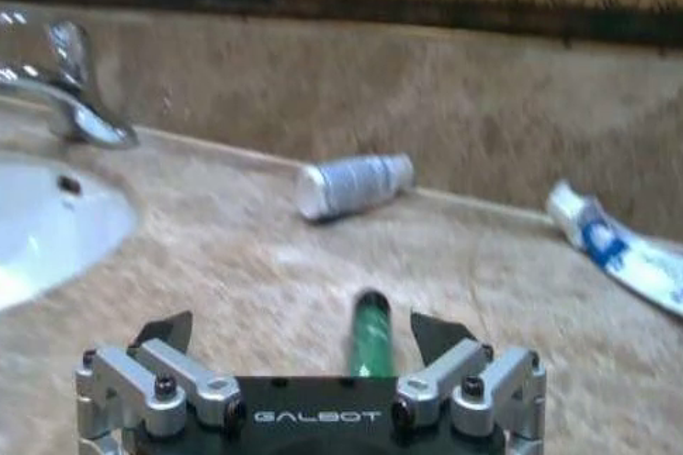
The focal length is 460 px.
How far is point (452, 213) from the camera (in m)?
0.456
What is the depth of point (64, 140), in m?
0.627
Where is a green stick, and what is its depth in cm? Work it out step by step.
Location: (369, 333)
Endpoints: (351, 333), (392, 333)
Size in the image = 392 − 351 = 41 px
Actual size ≈ 2.4 cm
Distance = focal length × actual size / size in the image = 460 × 2.4 / 41 = 26.9 cm
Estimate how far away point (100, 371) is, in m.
0.145
